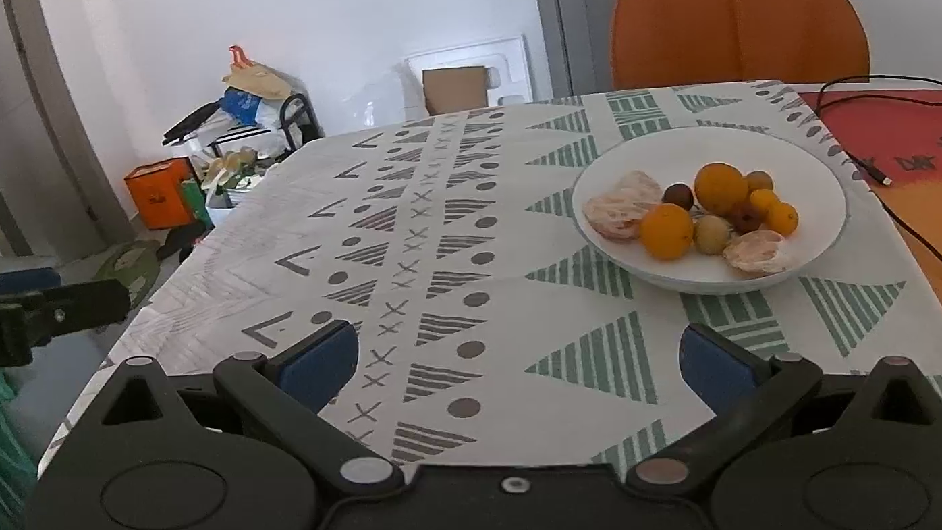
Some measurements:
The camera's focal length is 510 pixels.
the small orange fruit at (668, 226)_width ... 36 millimetres
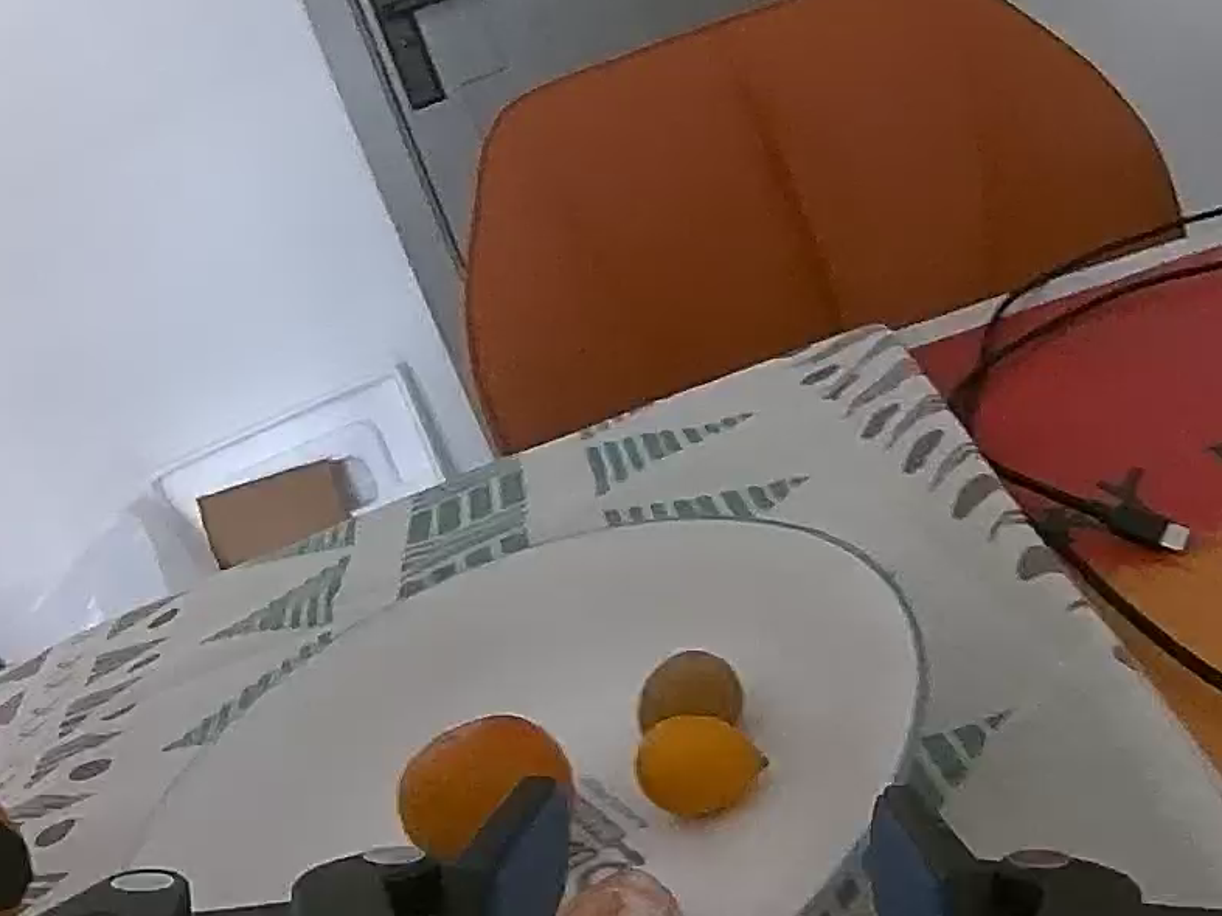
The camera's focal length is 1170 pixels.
the small yellow fruit at (701, 767)_width ... 26 millimetres
